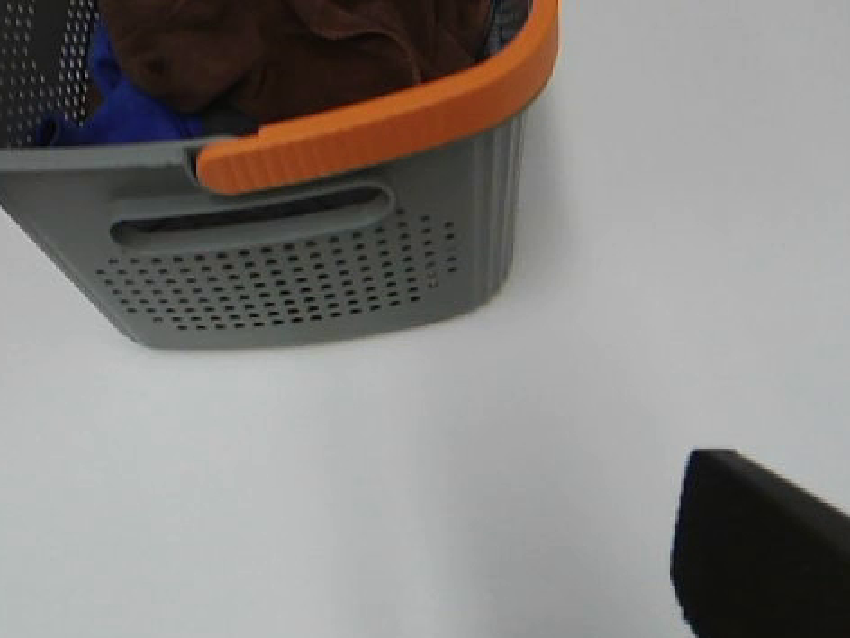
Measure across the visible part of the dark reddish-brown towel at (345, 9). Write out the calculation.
Actual size ≈ 23.5 cm
Edges: (101, 9), (488, 9)
Apparent size = 488 - 101 = 387 px
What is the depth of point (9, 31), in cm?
45.4
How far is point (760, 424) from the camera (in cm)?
42.9
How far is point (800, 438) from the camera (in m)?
0.423
